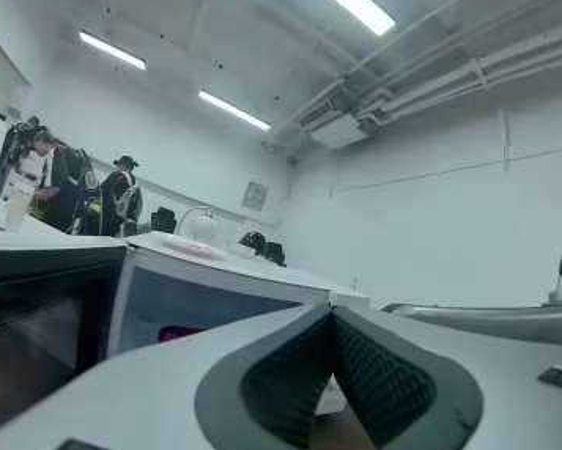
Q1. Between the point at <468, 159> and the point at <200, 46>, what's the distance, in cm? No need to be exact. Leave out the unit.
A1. 385

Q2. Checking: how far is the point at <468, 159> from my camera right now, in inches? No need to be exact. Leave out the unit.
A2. 68

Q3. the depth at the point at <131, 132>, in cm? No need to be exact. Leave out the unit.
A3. 387

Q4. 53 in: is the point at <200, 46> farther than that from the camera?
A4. Yes.

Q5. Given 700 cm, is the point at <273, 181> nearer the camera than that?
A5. Yes.

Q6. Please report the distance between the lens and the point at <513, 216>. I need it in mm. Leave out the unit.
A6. 1276

